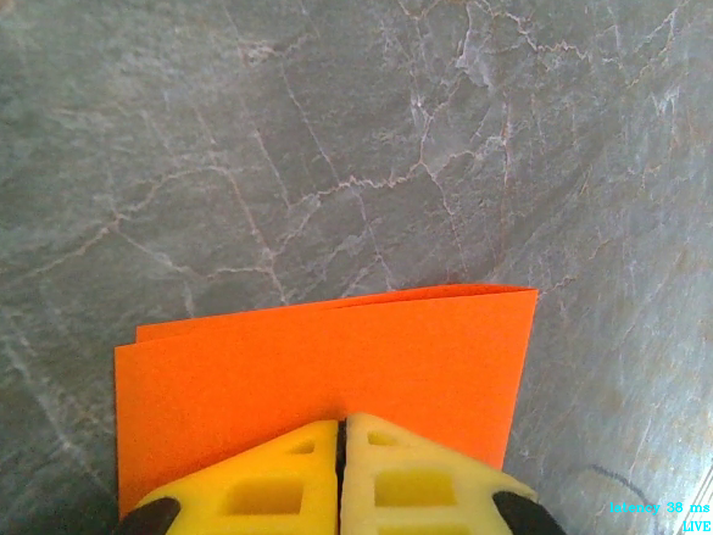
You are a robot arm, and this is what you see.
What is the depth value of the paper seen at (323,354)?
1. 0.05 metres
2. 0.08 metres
2.

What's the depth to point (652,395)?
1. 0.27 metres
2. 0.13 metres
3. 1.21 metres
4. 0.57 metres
1.

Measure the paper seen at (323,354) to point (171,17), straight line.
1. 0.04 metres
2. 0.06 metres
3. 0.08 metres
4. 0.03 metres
2.

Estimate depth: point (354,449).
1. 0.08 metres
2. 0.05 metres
1.

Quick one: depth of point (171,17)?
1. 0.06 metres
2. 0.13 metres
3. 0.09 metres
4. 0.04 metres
1.

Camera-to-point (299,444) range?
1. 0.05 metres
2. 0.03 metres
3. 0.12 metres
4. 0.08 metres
4.

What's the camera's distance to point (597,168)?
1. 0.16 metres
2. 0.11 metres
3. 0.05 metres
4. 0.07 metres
1.

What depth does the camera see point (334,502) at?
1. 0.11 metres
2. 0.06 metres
2.

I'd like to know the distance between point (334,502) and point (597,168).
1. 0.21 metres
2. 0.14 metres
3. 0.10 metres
2.

